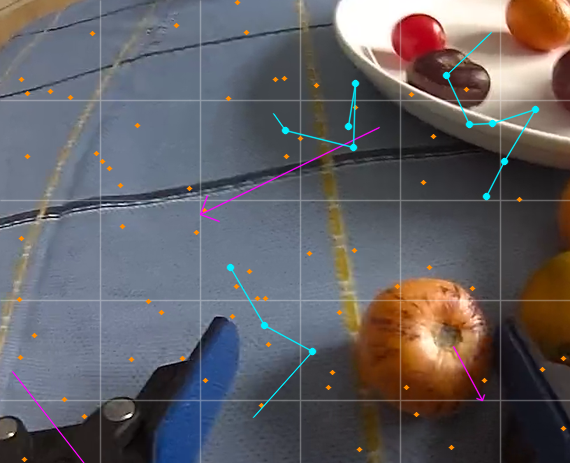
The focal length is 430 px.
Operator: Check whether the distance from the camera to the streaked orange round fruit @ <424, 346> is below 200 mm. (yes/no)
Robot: Yes.
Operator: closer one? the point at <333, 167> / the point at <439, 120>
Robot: point at <439, 120>
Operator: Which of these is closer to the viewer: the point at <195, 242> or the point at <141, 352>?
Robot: point at <141, 352>
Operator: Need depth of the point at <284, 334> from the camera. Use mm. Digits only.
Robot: 146
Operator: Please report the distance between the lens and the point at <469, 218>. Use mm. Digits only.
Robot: 162
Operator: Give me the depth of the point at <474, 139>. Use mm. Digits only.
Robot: 162
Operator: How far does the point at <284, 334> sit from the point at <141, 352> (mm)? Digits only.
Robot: 55
